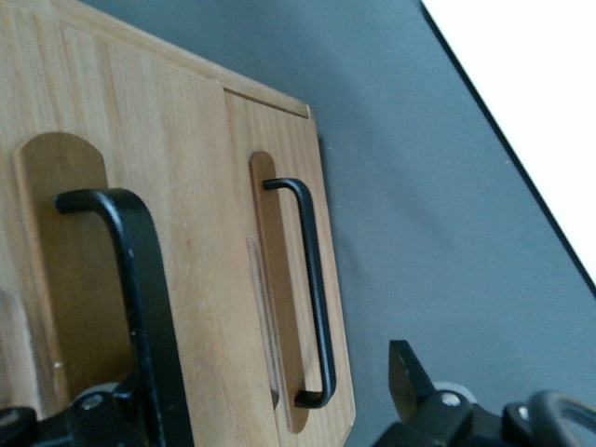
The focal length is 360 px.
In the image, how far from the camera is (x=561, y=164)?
0.943 ft

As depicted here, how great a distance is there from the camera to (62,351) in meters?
0.125

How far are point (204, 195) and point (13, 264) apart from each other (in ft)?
0.328

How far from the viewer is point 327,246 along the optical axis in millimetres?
364

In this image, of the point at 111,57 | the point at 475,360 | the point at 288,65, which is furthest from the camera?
the point at 288,65

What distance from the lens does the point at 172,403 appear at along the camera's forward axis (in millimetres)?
125

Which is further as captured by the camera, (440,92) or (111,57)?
(440,92)

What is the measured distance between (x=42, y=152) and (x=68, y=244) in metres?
0.035

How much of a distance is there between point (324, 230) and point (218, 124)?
0.566ft

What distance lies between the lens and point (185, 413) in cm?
13.2

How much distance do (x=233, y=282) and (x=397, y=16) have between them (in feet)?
0.931

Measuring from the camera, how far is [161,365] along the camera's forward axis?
125 mm

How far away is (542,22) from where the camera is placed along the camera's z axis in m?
0.282

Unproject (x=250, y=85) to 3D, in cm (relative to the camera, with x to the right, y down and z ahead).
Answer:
(-3.9, -10.3, 26.6)

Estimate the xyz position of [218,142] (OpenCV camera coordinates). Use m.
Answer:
(-0.051, -0.050, 0.219)

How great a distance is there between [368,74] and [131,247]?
301mm

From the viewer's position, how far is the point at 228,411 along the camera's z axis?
20.3cm

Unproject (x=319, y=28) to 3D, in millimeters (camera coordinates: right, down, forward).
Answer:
(18, -198, 360)

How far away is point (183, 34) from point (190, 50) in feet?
0.071

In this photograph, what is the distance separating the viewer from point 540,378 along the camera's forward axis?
31.6cm

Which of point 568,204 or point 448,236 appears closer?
point 568,204

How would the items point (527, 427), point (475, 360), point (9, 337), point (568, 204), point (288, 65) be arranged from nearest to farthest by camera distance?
point (527, 427)
point (9, 337)
point (568, 204)
point (475, 360)
point (288, 65)

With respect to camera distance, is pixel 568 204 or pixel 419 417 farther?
pixel 568 204
